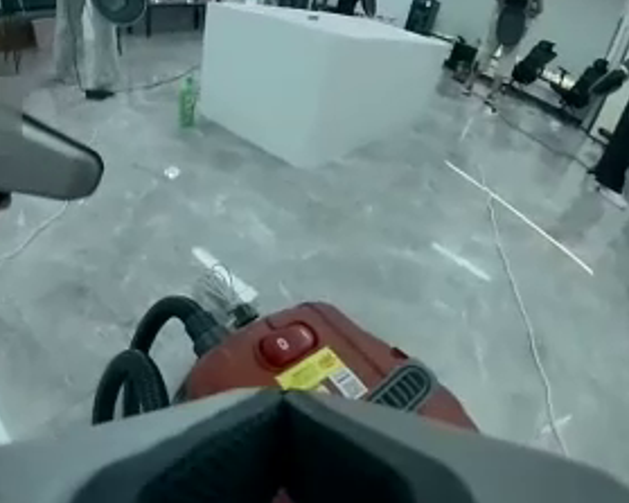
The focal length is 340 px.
<question>I'd like to know which is nearer the camera: pixel x=343, y=170 or pixel x=582, y=86.</question>
<answer>Pixel x=343, y=170</answer>
<question>Let me know the depth of pixel x=170, y=138. Use cm.</question>
<answer>141 centimetres</answer>
<question>How far back from the lens is pixel x=190, y=228, in cm?</question>
<answer>102 centimetres</answer>
